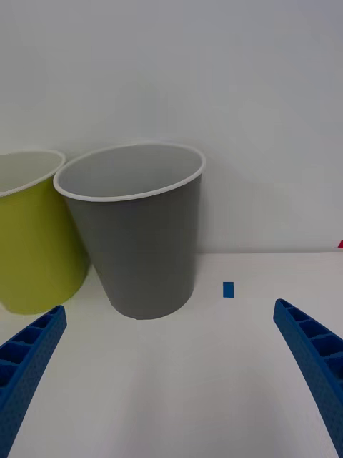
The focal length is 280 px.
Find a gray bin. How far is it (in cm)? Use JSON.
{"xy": [139, 222], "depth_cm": 33.0}
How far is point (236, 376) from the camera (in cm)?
36.3
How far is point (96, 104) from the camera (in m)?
0.44
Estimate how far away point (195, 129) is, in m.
0.45
